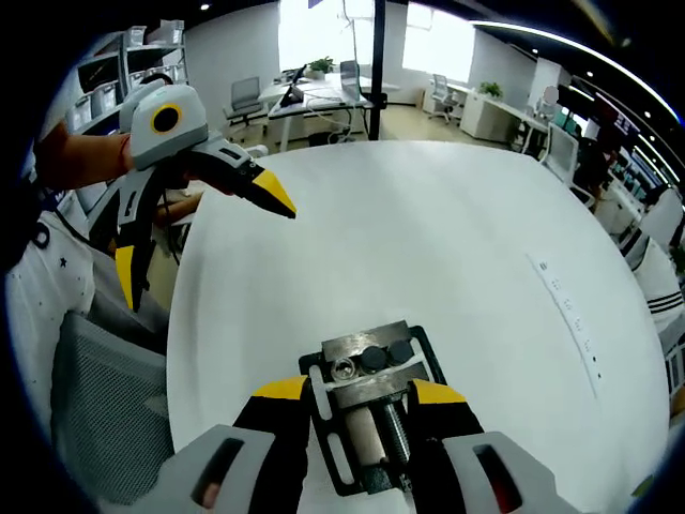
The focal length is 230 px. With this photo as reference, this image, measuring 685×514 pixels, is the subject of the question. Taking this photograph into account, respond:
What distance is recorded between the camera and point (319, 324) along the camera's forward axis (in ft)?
0.817

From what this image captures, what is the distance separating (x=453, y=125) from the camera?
113.69 inches

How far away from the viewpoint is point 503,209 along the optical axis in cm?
39.7

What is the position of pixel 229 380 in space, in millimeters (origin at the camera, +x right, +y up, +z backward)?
(-134, -120, -203)

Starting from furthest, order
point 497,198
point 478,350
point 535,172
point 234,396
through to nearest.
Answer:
point 535,172, point 497,198, point 478,350, point 234,396

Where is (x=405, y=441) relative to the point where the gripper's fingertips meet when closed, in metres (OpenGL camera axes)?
(0.039, -0.078, -0.019)

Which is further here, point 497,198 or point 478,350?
point 497,198

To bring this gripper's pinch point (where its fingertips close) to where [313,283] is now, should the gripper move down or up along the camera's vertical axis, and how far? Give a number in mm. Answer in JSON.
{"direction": "up", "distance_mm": 47}

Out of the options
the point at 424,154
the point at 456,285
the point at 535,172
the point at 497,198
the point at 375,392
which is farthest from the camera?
the point at 535,172

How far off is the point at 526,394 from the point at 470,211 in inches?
12.91

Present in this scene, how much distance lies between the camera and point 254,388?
20.1 centimetres

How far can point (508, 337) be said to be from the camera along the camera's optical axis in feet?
0.768

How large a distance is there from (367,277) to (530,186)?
0.604m

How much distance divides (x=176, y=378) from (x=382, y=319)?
269 millimetres

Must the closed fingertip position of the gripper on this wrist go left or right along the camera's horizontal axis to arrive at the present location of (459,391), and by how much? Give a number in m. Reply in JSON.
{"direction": "right", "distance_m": 0.112}

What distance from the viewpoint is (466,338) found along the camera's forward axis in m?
0.237

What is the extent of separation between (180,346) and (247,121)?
11.469 feet

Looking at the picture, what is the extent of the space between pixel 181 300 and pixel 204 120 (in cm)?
24.2

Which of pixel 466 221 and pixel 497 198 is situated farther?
pixel 497 198

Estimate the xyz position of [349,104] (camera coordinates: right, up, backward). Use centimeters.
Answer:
(-0.7, 44.1, -48.5)

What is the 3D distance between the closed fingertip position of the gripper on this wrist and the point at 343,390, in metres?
0.054

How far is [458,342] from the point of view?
23.5cm

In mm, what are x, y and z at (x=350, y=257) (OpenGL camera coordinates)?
(-2, 18, -308)

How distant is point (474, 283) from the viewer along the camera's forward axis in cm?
28.5

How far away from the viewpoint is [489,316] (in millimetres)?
254

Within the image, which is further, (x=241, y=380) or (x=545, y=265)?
(x=545, y=265)

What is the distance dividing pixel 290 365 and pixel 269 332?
4.7cm
